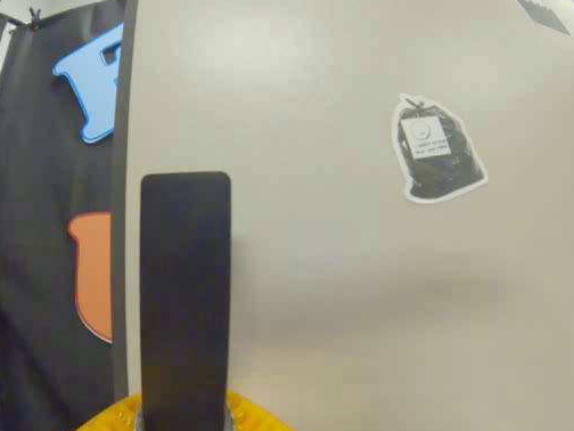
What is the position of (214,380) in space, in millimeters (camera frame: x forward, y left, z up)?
(102, 20, -58)

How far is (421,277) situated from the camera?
0.135m

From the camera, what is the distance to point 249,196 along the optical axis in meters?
0.143

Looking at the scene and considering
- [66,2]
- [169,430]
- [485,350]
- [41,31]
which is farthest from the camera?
[66,2]

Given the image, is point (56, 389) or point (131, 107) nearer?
point (131, 107)

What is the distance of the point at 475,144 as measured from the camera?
0.144 meters

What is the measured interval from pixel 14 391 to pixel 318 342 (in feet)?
2.998

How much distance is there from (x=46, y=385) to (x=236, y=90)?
0.885 metres

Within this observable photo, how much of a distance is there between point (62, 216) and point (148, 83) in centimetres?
69.3

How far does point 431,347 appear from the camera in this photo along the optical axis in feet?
0.431

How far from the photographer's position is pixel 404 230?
0.454ft

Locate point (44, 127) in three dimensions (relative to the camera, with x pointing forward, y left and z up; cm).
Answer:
(72.0, 56.0, 26.5)

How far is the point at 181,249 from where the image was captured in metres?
0.106

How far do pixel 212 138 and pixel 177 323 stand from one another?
8.6 cm

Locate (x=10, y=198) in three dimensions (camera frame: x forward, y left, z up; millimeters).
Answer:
(673, 630, 63)

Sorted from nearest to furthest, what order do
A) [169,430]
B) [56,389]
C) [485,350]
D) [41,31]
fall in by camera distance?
[169,430], [485,350], [56,389], [41,31]

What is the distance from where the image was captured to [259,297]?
138mm

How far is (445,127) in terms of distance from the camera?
0.145 meters

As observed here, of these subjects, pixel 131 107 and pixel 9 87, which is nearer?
pixel 131 107

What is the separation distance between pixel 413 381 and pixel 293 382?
0.166 feet

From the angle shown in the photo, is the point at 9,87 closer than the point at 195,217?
No

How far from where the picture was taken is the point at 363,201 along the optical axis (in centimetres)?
14.0

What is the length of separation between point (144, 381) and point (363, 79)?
0.159 meters
